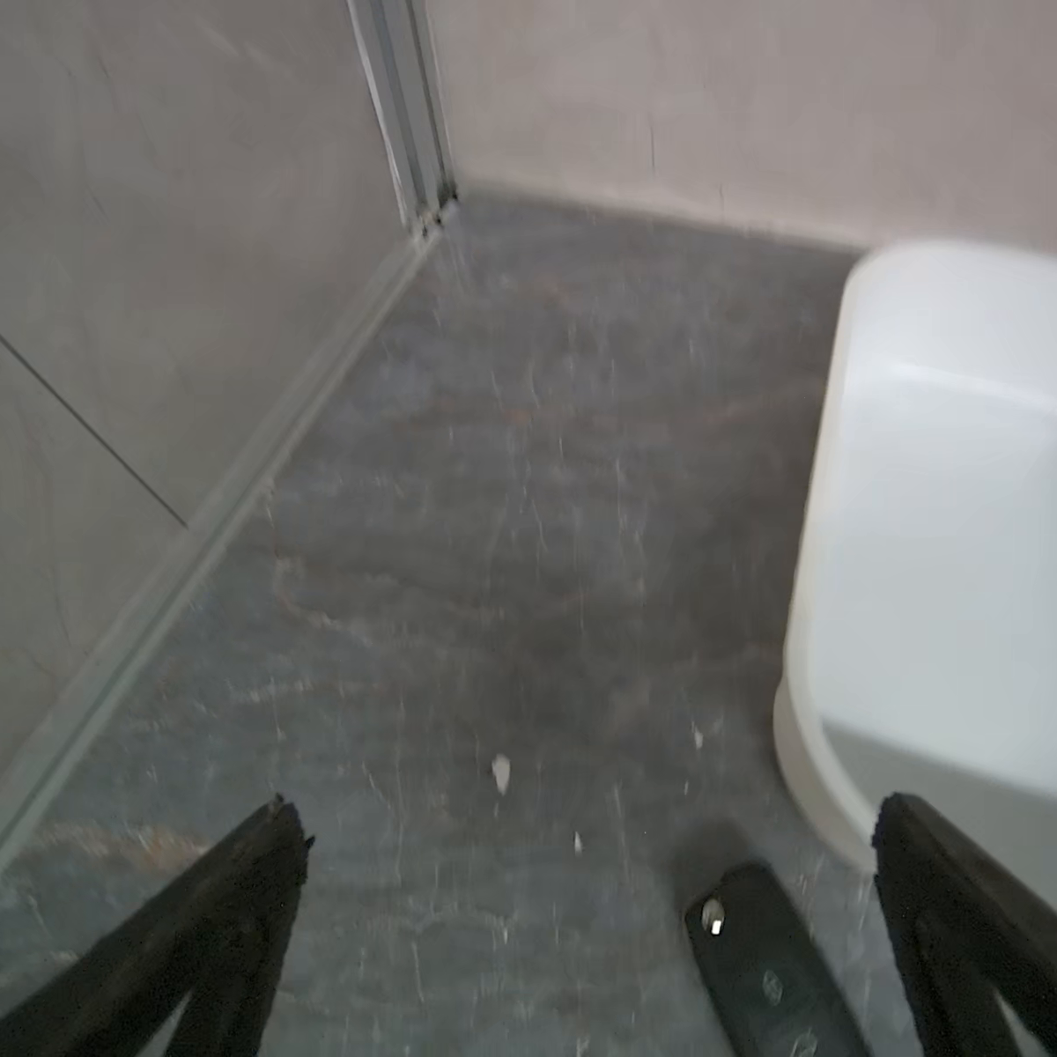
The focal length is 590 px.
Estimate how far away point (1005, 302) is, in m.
0.272
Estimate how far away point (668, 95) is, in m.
0.364
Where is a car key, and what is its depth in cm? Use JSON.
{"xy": [780, 1007], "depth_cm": 16.3}
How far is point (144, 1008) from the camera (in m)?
0.064
